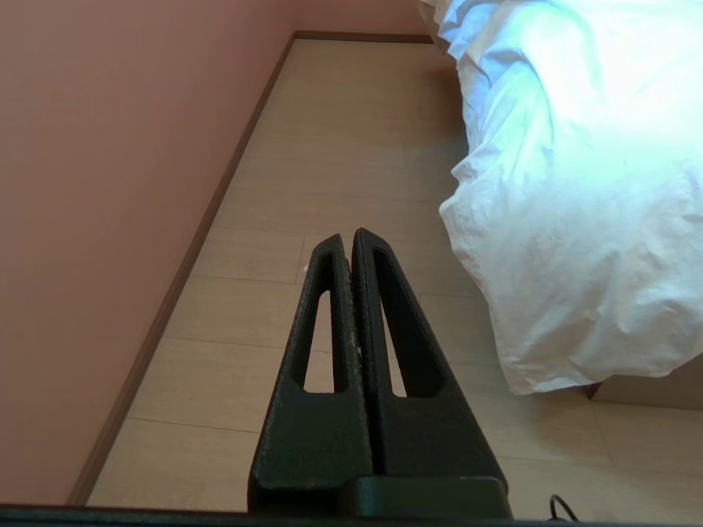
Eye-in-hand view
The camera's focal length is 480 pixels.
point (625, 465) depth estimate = 84.0 cm
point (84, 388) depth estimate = 69.6 cm
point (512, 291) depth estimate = 69.5 cm
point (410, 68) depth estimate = 226.1 cm
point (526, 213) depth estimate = 65.8 cm
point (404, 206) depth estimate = 139.4 cm
